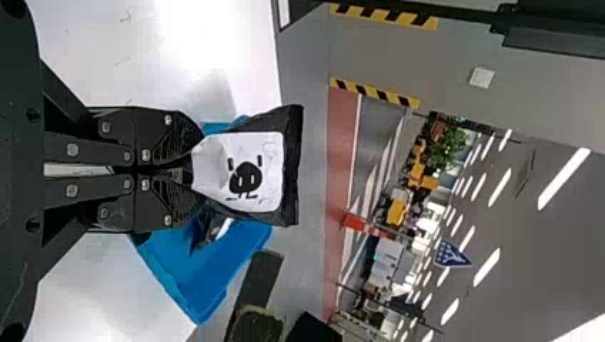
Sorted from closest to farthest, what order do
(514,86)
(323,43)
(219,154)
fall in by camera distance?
1. (219,154)
2. (514,86)
3. (323,43)

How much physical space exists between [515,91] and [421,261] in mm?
7219

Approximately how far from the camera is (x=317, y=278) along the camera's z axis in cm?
508.3

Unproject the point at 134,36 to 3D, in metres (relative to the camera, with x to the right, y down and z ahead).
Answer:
(-0.190, -0.152, 0.347)

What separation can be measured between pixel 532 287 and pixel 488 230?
240.4cm

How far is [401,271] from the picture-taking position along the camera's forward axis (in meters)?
8.31

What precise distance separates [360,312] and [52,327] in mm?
8285

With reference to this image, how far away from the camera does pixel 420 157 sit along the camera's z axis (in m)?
10.02

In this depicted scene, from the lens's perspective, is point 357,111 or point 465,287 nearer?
point 357,111

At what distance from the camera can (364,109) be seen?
404.6cm

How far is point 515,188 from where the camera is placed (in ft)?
18.60

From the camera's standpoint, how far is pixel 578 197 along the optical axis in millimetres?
3651

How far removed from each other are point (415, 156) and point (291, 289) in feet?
24.21

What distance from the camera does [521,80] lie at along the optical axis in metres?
1.99

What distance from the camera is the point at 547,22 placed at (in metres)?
1.17

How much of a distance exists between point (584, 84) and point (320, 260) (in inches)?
151.45

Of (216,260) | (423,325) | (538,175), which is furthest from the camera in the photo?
(423,325)

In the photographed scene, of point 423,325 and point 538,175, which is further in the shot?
point 423,325

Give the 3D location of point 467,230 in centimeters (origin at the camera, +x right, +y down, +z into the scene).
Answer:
(397.9, 146.5, 743.2)

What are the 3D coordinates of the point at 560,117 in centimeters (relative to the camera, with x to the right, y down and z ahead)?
(168.6, -34.4, 200.4)

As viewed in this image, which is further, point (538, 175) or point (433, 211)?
point (433, 211)

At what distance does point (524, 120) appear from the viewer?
2117 millimetres

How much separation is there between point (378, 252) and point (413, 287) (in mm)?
1255
